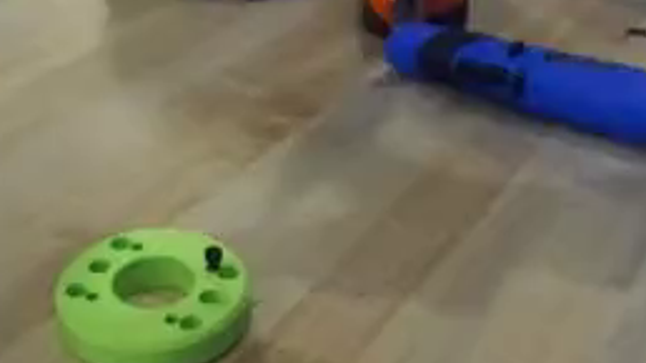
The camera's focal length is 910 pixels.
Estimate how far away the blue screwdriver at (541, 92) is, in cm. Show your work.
Actual size ≈ 4.4 cm
Edges: (534, 117), (554, 50)
Apparent size = √((554 - 534)² + (117 - 50)²) = 70 px
Depth = focal length · actual size / apparent size = 910 · 4.4 / 70 = 57.2 cm
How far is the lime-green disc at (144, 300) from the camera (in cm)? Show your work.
Actual size ≈ 8.7 cm
Edges: (56, 300), (251, 300)
Apparent size = 251 - 56 = 195 px
Depth = focal length · actual size / apparent size = 910 · 8.7 / 195 = 40.6 cm
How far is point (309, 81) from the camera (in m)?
0.637
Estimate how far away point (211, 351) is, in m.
0.401
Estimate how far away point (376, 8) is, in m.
0.677
